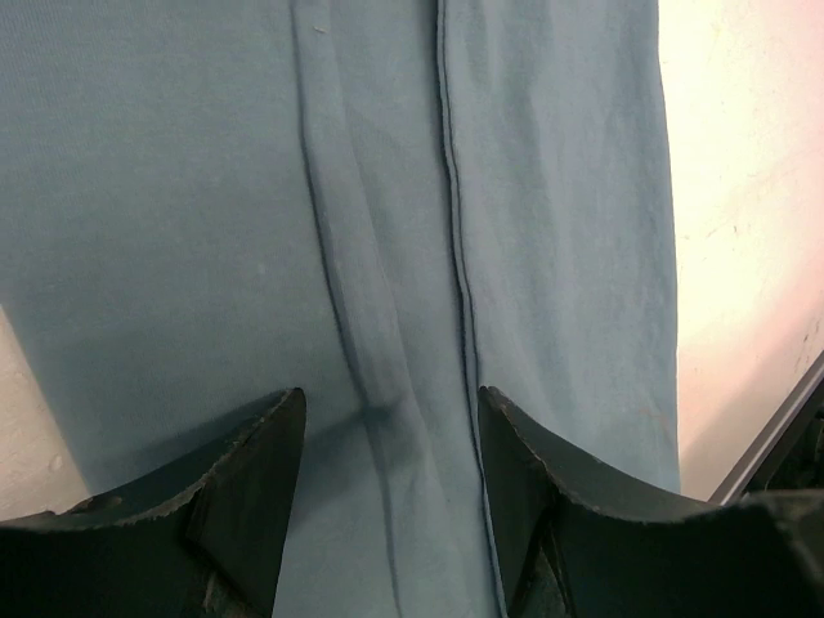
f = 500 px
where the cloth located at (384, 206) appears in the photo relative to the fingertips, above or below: above
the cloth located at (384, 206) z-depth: 165 millimetres
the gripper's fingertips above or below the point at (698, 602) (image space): above
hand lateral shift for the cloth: left: 3 millimetres
